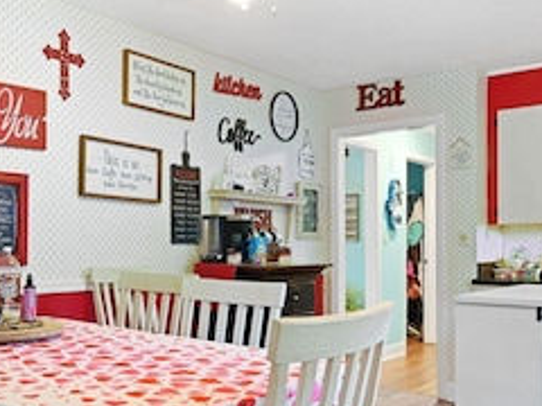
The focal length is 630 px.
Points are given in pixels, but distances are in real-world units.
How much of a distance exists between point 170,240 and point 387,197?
3.48 metres

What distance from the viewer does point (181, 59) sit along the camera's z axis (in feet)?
13.6

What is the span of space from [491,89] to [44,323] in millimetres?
3916

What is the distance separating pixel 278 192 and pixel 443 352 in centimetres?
169

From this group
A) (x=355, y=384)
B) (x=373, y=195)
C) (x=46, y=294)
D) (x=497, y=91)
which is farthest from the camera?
(x=373, y=195)

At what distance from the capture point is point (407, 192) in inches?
314

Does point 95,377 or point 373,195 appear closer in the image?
point 95,377

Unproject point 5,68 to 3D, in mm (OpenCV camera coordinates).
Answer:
(-1315, -664, 2985)

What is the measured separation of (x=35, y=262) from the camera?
3.07 metres

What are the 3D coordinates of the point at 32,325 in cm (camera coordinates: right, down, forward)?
(-88, 46, 220)

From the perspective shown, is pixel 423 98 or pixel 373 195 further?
pixel 373 195

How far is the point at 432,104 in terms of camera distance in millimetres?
5194

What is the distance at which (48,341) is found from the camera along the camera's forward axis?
2075 mm

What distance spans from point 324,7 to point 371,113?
1898 mm

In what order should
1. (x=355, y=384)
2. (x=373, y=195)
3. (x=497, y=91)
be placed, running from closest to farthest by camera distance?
(x=355, y=384), (x=497, y=91), (x=373, y=195)

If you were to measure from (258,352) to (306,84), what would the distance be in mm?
3744

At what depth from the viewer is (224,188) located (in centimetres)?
436

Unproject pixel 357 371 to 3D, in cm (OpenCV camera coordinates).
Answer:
(18, 38, 144)

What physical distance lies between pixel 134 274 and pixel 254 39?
1.85 meters

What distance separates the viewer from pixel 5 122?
2948 mm

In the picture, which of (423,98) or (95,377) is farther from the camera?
(423,98)

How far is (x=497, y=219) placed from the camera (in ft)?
16.3

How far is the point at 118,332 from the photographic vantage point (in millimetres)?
2319
